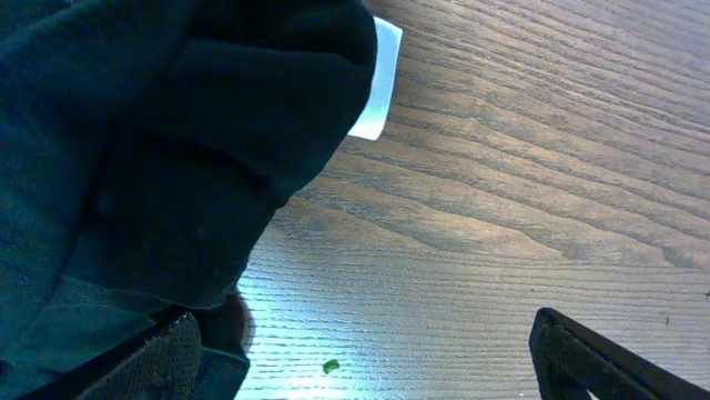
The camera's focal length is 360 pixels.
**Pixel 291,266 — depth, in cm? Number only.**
17.0

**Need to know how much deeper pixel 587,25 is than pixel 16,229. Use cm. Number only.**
10.4

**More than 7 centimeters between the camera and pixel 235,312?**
Yes

